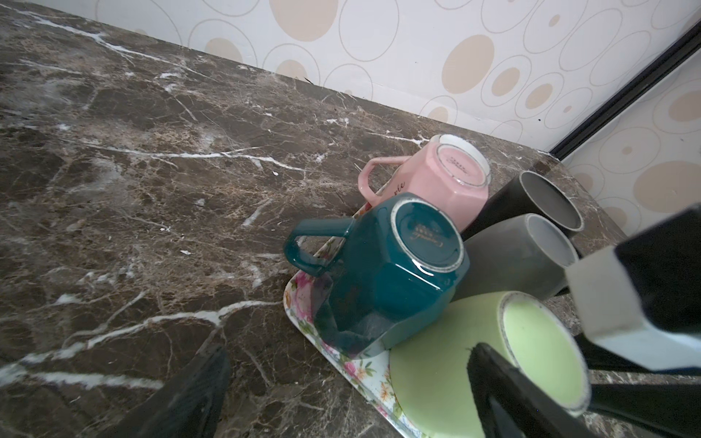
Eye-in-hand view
**One person says the pink mug located at x=444, y=174 is left of the green handle located at x=293, y=251 in the camera view; another says right. Which word did the mistaken person use: left or right?**
Left.

**If the green handle located at x=293, y=251 were nudged slightly rightward in the image, would it get farther sideways from the pink mug located at x=444, y=174?**
No.

